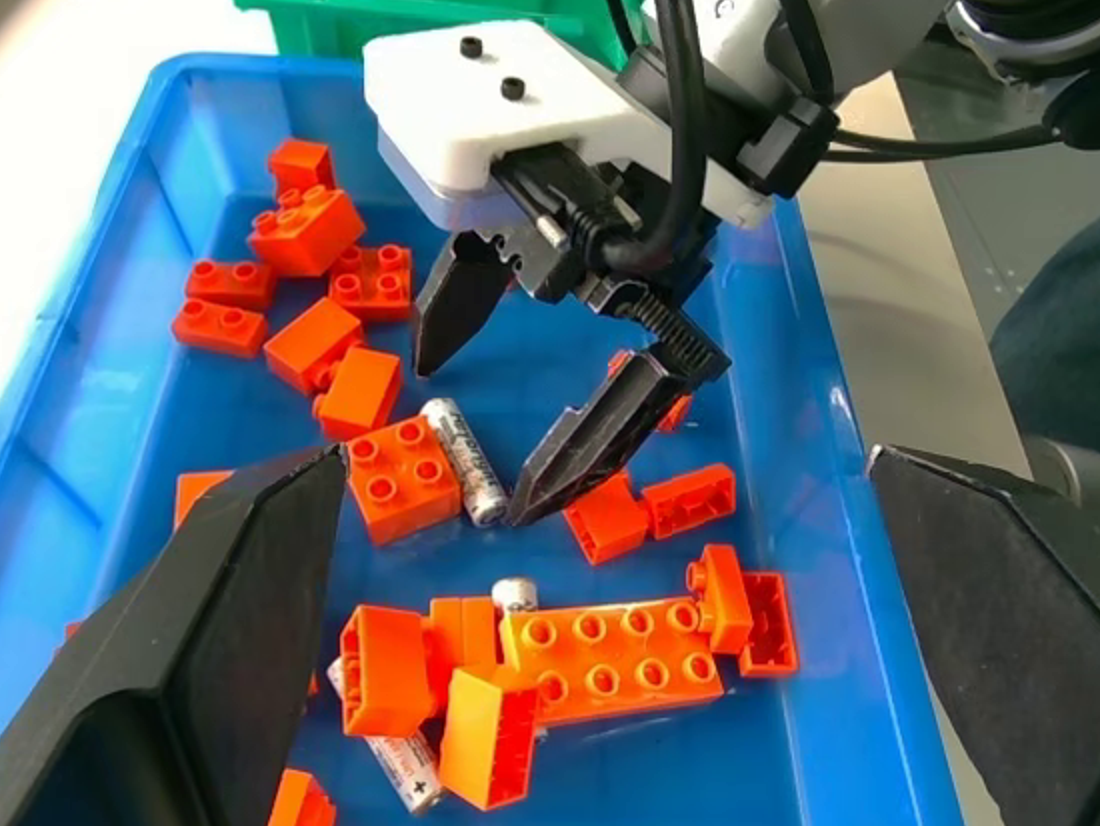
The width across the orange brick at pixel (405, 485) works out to 29 millimetres.
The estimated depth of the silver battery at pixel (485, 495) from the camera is 236 millimetres.
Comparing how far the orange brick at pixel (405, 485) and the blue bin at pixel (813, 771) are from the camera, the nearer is the blue bin.
